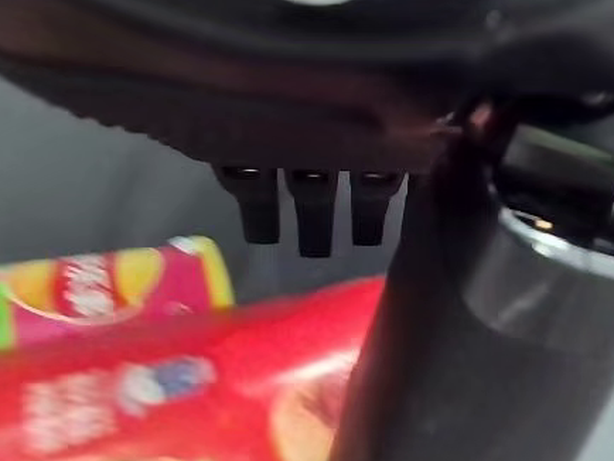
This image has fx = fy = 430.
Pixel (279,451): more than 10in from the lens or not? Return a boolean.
false
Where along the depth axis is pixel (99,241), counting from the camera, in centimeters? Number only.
22.7
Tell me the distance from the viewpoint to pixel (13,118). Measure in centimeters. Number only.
20.2
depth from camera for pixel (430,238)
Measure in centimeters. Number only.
5.9
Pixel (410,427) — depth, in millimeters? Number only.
63
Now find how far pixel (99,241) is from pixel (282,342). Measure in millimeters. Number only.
139
